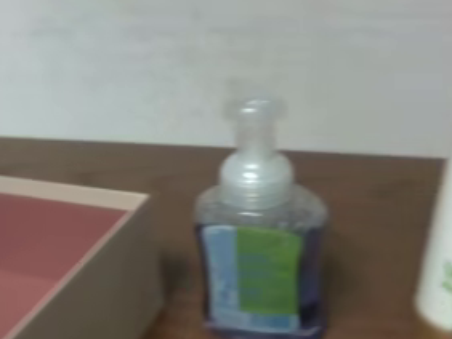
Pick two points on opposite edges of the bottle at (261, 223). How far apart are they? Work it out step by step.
Physical size ~ 7.6 cm
Edges: (196, 223), (324, 223)
Size in the image = 324 - 196 = 128 px
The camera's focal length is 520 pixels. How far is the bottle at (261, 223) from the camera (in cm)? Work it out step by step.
Distance from the camera = focal length * physical size / size in the image = 520 * 7.6 / 128 = 30.9 cm
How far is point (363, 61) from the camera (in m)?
0.553
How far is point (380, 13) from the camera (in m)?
0.524
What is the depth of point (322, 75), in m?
0.571
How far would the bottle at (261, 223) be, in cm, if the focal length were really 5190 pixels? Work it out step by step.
Distance from the camera = focal length * physical size / size in the image = 5190 * 7.6 / 128 = 308.2 cm
